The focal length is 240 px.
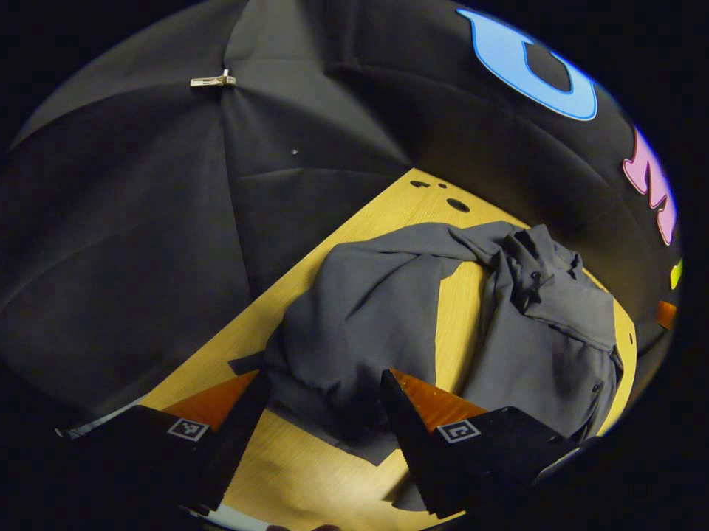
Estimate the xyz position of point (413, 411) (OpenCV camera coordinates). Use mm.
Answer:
(31, 79, 91)

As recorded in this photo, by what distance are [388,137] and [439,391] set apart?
599 millimetres

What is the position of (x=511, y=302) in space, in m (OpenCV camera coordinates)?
(0.207, 0.053, 0.257)

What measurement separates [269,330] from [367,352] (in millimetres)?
81

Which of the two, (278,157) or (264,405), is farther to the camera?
(278,157)

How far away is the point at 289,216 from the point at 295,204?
40 mm

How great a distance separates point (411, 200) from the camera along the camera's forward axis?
431 millimetres

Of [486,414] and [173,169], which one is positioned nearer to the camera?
[486,414]

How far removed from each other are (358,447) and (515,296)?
268mm

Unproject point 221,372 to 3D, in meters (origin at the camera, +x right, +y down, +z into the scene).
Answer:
(-0.097, 0.091, 0.139)

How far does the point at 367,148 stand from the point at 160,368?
956 millimetres

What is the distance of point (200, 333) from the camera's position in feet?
1.85

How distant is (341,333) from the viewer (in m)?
0.17

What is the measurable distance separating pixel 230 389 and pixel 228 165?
504mm

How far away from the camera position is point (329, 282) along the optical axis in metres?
0.21

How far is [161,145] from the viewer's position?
275 millimetres

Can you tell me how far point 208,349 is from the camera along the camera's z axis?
0.15 metres

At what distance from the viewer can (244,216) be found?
51.6 cm

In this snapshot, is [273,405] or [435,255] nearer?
[273,405]

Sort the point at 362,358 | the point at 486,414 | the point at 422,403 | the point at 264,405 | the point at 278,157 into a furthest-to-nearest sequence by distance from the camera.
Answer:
the point at 278,157
the point at 362,358
the point at 264,405
the point at 422,403
the point at 486,414

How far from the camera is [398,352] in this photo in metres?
0.18

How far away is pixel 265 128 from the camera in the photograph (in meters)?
0.42

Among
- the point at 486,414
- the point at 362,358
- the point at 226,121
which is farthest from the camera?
the point at 226,121
